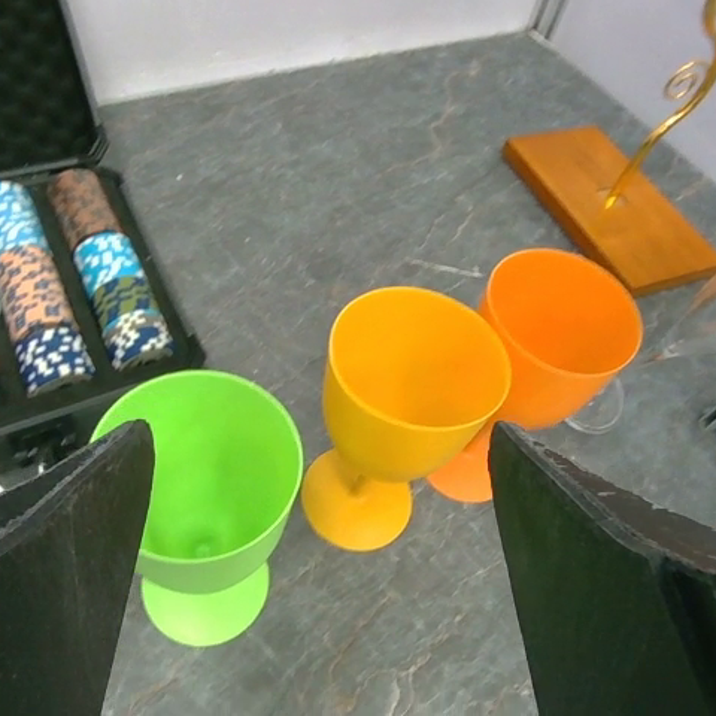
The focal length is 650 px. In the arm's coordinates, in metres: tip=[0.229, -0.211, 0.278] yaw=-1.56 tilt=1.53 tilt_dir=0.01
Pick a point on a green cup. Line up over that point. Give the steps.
Green cup: pixel (224, 431)
Spot straight below the gripper: (260, 677)
Error right in the image ≈ -0.028 m
Error up in the image ≈ 0.077 m
Image right, in the arm's axes = (cos(yaw), sin(yaw)) = (cos(-1.56), sin(-1.56)) = (0.011, -1.000)
Image up, in the arm's axes = (-sin(yaw), cos(yaw)) = (1.000, 0.011)
Move = error right × image right + error up × image up = -0.028 × (0.011, -1.000) + 0.077 × (1.000, 0.011) = (0.077, 0.029) m
Target = tip + move = (0.229, -0.211) + (0.077, 0.029) = (0.306, -0.182) m
Length of the move = √(0.077² + 0.029²) = 0.082 m
Lined up before the move (within 0.02 m)? 0.082 ≥ 0.02, so no
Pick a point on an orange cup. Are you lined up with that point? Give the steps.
Orange cup: pixel (558, 309)
Spot straight below the gripper: (260, 677)
Error right in the image ≈ 0.153 m
Error up in the image ≈ 0.170 m
Image right, in the arm's axes = (cos(yaw), sin(yaw)) = (cos(-1.56), sin(-1.56)) = (0.011, -1.000)
Image up, in the arm's axes = (-sin(yaw), cos(yaw)) = (1.000, 0.011)
Move = error right × image right + error up × image up = 0.153 × (0.011, -1.000) + 0.170 × (1.000, 0.011) = (0.172, -0.151) m
Target = tip + move = (0.229, -0.211) + (0.172, -0.151) = (0.401, -0.362) m
Length of the move = √(0.172² + (-0.151)²) = 0.229 m
Lined up (within 0.02 m)? 0.229 ≥ 0.02, so no
